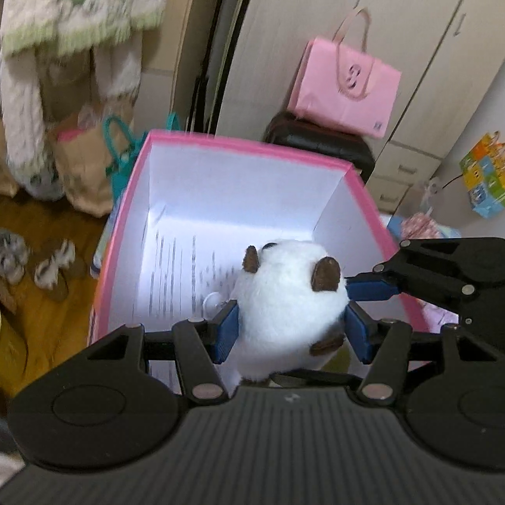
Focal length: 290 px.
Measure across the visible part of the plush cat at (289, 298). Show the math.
True span ≈ 6.7 cm
Opposite edges: (282, 371), (296, 240)
Apparent span = √((296 − 282)² + (371 − 240)²) = 132 px
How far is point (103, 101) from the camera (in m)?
0.761
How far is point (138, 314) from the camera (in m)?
0.224
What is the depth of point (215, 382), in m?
0.064
